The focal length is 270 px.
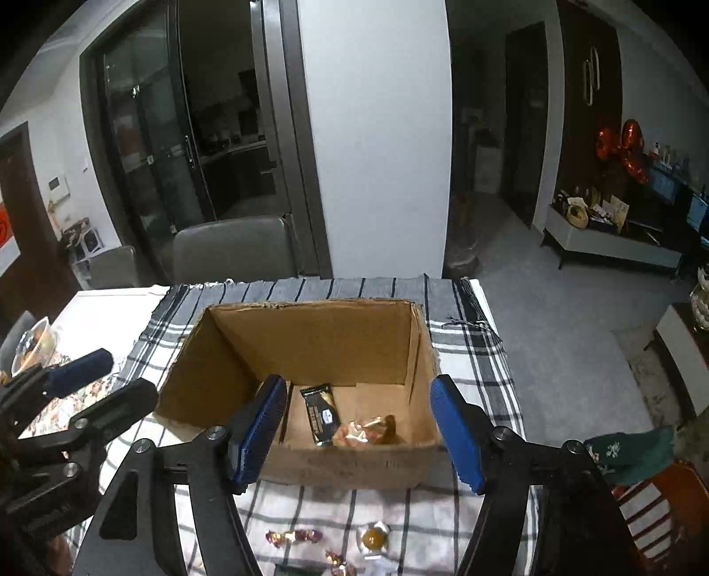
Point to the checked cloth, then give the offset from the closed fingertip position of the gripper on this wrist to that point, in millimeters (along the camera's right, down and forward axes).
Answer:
[465,350], offset (164, 33, 264)

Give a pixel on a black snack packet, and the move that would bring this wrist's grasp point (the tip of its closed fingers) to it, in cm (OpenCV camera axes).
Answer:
[320, 414], offset (-4.9, 10.1, 19.2)

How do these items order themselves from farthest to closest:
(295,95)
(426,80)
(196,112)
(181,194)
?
(196,112), (181,194), (295,95), (426,80)

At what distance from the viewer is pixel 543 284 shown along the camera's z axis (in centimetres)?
160.2

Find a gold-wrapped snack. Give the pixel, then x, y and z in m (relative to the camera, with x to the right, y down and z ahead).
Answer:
[370, 432], at (0.013, 0.136, 0.270)

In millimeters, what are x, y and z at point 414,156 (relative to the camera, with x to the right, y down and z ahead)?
(242, -643, 1041)

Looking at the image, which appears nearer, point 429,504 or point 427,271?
point 429,504

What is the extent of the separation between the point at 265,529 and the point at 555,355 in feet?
4.951

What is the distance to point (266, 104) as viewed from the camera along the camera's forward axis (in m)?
1.102

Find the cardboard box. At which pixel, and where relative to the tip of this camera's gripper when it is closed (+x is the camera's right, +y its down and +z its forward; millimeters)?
[355,465], offset (-4, 83, 50)

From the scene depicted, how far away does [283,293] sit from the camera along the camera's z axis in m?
0.533

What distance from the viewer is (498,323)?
1.398 meters

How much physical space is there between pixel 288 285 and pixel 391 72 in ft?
3.163

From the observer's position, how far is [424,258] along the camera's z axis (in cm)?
139.4

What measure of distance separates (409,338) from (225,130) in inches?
152.23

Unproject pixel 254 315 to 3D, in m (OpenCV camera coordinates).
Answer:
(-0.113, 0.011, 0.281)

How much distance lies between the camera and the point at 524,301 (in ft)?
4.915

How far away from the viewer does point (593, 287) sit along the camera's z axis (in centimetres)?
153.2

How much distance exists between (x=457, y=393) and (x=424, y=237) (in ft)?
4.266

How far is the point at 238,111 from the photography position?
8.557 feet

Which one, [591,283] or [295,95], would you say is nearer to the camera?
[295,95]
